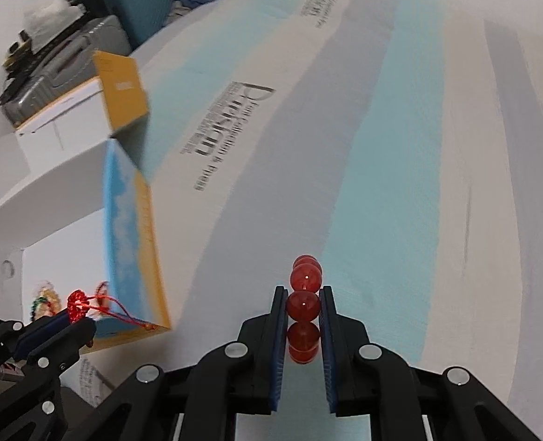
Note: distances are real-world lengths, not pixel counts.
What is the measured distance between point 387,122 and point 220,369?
0.480 metres

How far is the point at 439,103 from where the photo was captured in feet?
1.505

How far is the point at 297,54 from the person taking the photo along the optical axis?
1.876 ft

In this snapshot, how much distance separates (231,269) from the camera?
13.71 inches

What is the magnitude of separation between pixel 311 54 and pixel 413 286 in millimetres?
536

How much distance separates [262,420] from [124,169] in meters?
0.349

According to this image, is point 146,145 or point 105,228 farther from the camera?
point 146,145

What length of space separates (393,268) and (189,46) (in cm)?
72.9

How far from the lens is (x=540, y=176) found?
357mm

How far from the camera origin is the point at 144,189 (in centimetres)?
39.7

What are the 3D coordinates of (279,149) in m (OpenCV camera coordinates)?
(0.011, -0.110, 0.434)

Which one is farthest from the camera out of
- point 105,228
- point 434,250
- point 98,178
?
point 98,178

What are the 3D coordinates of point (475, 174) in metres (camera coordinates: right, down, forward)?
(0.330, -0.078, 0.376)

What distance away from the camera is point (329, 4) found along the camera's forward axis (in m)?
0.668

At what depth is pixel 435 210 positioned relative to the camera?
354mm

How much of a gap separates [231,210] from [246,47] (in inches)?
18.32

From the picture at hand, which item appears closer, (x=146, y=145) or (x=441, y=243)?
(x=441, y=243)

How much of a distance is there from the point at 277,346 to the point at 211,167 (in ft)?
1.260

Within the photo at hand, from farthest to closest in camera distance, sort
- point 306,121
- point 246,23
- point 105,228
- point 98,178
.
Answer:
point 246,23 > point 306,121 > point 98,178 > point 105,228

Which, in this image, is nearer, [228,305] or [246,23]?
[228,305]

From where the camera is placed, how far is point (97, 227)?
40.2cm

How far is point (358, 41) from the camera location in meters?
0.580

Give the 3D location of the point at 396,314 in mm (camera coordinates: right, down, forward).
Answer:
(144, 110, 297)
